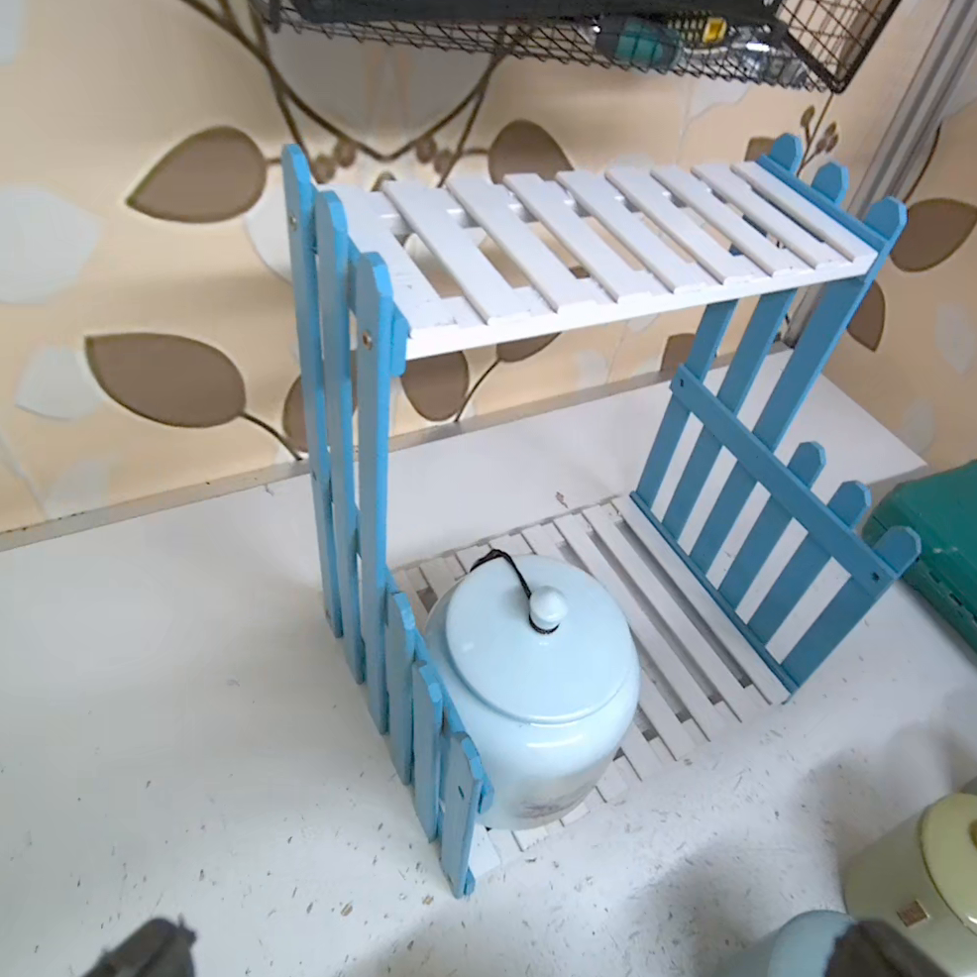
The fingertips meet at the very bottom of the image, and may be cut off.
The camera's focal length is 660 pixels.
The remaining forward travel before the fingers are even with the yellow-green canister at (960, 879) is 18.4 centimetres.
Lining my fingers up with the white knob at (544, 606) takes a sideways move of 1.2 centimetres to the right.
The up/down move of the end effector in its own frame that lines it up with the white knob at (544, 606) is 7.2 centimetres down.
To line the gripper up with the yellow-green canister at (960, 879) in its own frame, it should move 23.4 centimetres to the right and 20.6 centimetres down.
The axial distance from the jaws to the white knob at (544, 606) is 22.2 centimetres.
